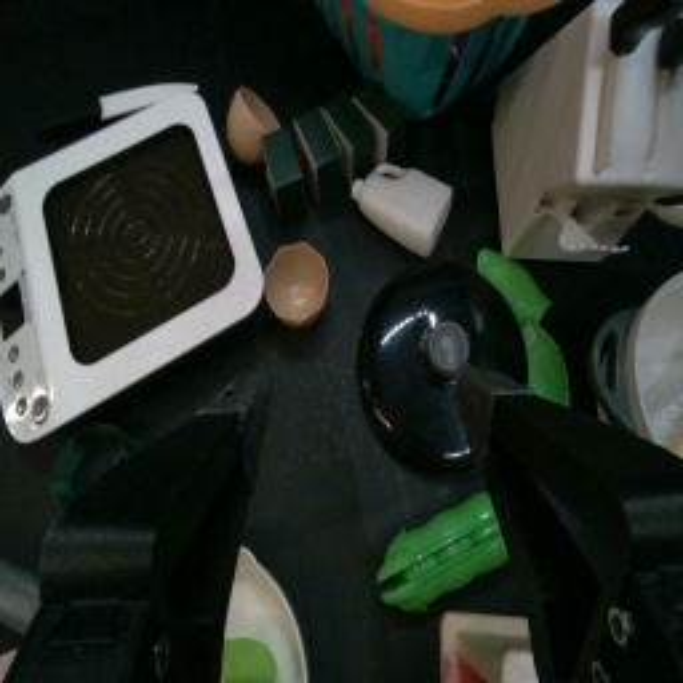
the small white jug-shaped bottle compared to the spot at <92, 582>, nearer: spot at <92, 582>
depth at the spot at <150, 481> (cm): 8.3
the spot at <636, 601> / the white scale near <129, 241> distance (cm): 29.6
